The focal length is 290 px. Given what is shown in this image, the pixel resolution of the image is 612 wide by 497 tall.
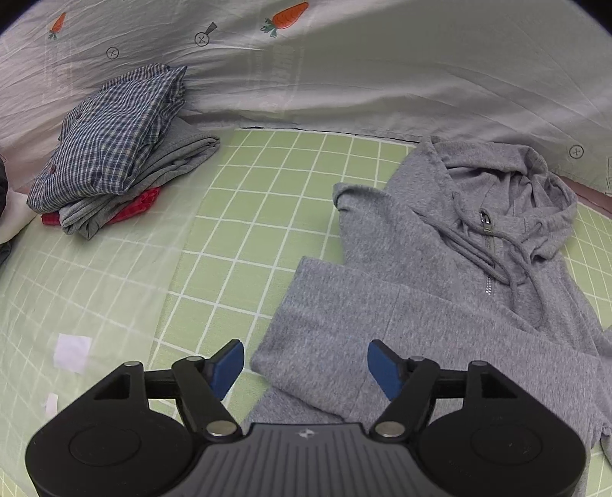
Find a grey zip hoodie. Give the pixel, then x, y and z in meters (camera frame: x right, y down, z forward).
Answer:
[432, 267], at (0.096, -0.008, 0.202)

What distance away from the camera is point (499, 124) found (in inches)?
11.32

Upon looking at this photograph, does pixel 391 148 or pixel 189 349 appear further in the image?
pixel 391 148

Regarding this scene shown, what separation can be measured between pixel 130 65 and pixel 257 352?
53.3 centimetres

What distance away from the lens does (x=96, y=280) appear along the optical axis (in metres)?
0.260

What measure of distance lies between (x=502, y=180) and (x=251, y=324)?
351 millimetres

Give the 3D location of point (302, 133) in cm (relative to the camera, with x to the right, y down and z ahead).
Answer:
(-0.4, -20.8, 37.4)

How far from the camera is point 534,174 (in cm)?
29.0

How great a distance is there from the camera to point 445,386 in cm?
8.5

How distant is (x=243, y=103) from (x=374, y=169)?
8.97 inches

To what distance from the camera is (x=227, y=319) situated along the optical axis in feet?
0.756

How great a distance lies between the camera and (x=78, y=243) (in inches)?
11.59

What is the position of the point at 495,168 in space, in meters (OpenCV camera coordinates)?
(0.246, -0.143, 0.290)

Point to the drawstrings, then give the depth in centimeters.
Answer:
(513, 263), 21.4 centimeters

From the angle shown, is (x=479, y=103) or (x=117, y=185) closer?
(x=117, y=185)

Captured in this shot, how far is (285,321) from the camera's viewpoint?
0.639 feet

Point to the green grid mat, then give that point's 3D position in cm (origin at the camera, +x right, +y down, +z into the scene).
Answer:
(244, 213), at (-6.4, -6.9, 29.4)

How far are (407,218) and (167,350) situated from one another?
223 mm

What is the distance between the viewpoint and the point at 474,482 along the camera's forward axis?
0.124 ft

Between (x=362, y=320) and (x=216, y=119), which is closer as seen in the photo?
(x=362, y=320)

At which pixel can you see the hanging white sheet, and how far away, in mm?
[344,77], 317 mm
